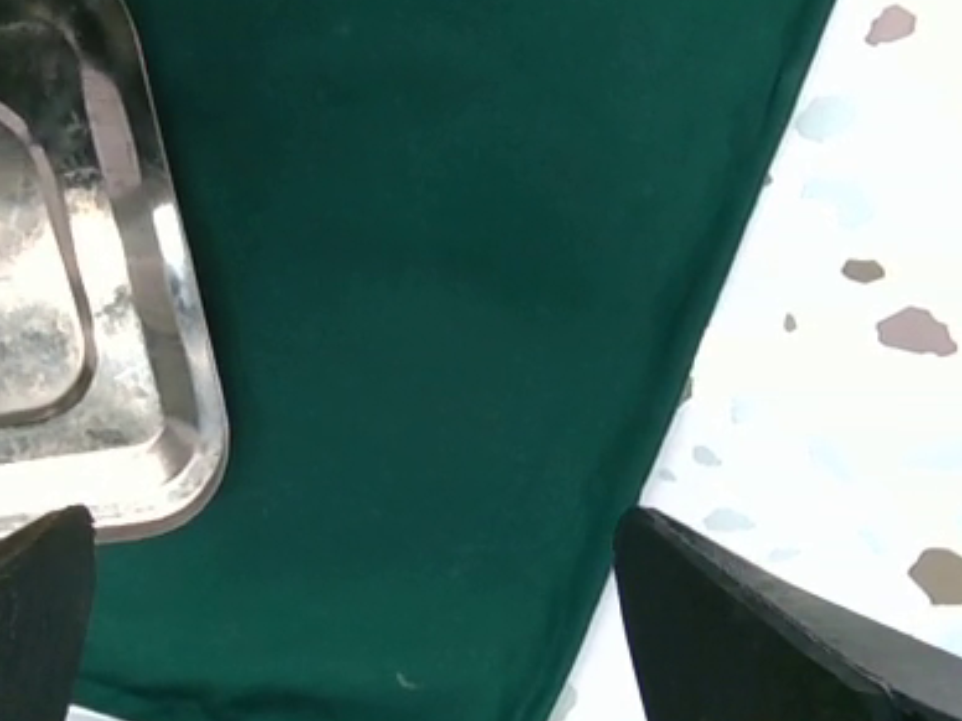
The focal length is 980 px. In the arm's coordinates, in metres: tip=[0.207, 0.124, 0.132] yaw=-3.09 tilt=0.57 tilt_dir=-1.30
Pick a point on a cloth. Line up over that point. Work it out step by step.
Cloth: pixel (477, 55)
Where the gripper would land: (419, 338)
Offset right in the picture ≈ 0.013 m
Offset up in the picture ≈ 0.072 m
Picture right, in the arm's axes = (cos(yaw), sin(yaw)) = (cos(-3.09), sin(-3.09)) = (-0.999, -0.052)
Picture up, in the arm's axes = (-sin(yaw), cos(yaw)) = (0.052, -0.999)
Move = offset right * picture right + offset up * picture up = 0.013 * (-0.999, -0.052) + 0.072 * (0.052, -0.999) = (-0.009, -0.073) m
New position = tip + move = (0.207, 0.124) + (-0.009, -0.073) = (0.198, 0.051) m
Distance to move = sqrt((-0.009)^2 + (-0.073)^2) = 0.074 m
Lined up before moving (within 0.02 m)? 0.074 >= 0.02, so no
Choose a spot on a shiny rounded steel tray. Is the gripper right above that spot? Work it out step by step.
Shiny rounded steel tray: pixel (35, 382)
Where the gripper would land: (419, 338)
Offset right in the picture ≈ -0.110 m
Offset up in the picture ≈ -0.016 m
Picture right, in the arm's axes = (cos(yaw), sin(yaw)) = (cos(-3.09), sin(-3.09)) = (-0.999, -0.052)
Picture up, in the arm's axes = (-sin(yaw), cos(yaw)) = (0.052, -0.999)
Move = offset right * picture right + offset up * picture up = -0.110 * (-0.999, -0.052) + (-0.016) * (0.052, -0.999) = (0.109, 0.022) m
New position = tip + move = (0.207, 0.124) + (0.109, 0.022) = (0.316, 0.146) m
Distance to move = sqrt(0.109^2 + 0.022^2) = 0.111 m
Lined up (within 0.02 m)? 0.111 >= 0.02, so no
